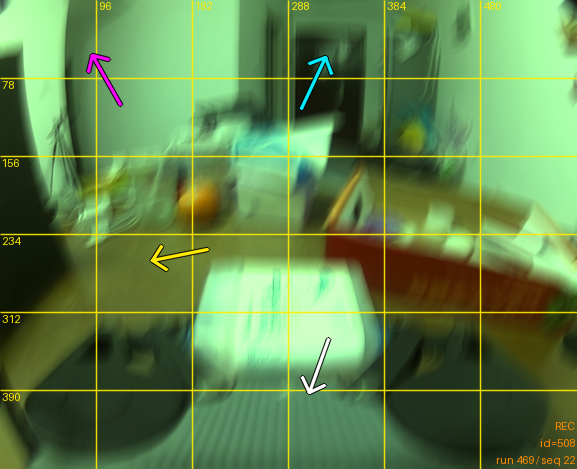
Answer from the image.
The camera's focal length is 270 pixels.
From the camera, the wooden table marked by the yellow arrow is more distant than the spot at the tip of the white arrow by 0.25 meters.
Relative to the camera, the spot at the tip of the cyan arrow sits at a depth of 3.69 meters.
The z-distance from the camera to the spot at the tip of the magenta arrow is 2.21 meters.
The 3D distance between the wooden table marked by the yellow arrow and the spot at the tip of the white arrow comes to 0.31 meters.
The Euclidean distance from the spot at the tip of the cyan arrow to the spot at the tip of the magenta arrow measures 3.60 meters.
